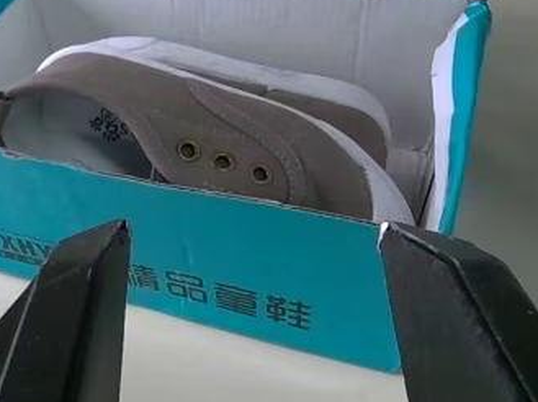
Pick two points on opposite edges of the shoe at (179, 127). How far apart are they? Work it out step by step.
Physical span ≈ 13.7 cm
Edges: (11, 89), (386, 175)
Span in pixels = √((386 − 11)² + (175 − 89)²) = 385 px
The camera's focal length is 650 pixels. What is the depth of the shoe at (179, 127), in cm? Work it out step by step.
Distance = focal length × physical span / span in pixels = 650 × 13.7 / 385 = 23.1 cm
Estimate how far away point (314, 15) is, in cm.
27.5
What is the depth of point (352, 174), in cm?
21.9
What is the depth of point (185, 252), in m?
0.225
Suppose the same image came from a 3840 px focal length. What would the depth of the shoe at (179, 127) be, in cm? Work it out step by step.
Distance = focal length × physical span / span in pixels = 3840 × 13.7 / 385 = 136.6 cm
